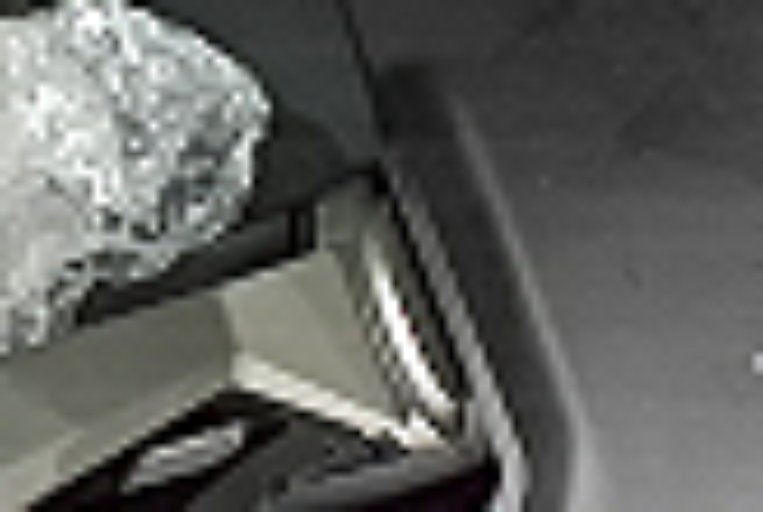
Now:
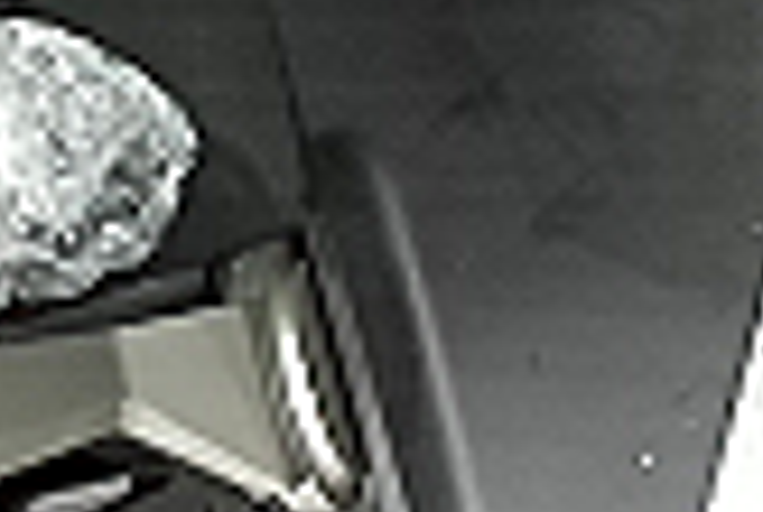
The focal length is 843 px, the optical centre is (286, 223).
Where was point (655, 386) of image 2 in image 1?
[761, 292]
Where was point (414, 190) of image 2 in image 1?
[490, 116]
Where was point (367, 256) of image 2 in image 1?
[449, 188]
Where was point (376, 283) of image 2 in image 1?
[461, 215]
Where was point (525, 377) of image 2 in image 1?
[623, 294]
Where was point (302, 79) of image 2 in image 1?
[363, 13]
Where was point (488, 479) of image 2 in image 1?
[593, 399]
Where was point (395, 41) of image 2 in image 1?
out of view
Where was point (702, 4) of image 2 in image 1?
out of view
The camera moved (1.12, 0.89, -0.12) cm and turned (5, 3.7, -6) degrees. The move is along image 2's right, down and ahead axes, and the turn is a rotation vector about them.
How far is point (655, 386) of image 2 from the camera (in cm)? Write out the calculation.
Same point in image 1: (761, 292)
Lens distortion: small
With the camera's turn undone = (761, 292) rotated by (-5, -3.7, 6) degrees = (684, 409)
Disparity in x = 684 - 655 = 29 px
Pixels from centre = 684 - 286 = 398 px
Depth = (focal length * move right - pixels from centre * move ahead) / disparity = (843 * 1.12 - 398 * (-0.12)) / 29 = (944.16 - (-47.76)) / 29 = 991.92 / 29 = 34.2 cm
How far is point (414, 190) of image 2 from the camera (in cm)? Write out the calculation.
Same point in image 1: (490, 116)
Lens distortion: small
With the camera's turn undone = (490, 116) rotated by (-5, -3.7, 6) degrees = (438, 210)
Disparity in x = 438 - 414 = 24 px
Pixels from centre = 438 - 286 = 152 px
Depth = (focal length * move right - pixels from centre * move ahead) / disparity = (843 * 1.12 - 152 * (-0.12)) / 24 = (944.16 - (-18.24)) / 24 = 962.4 / 24 = 40.1 cm
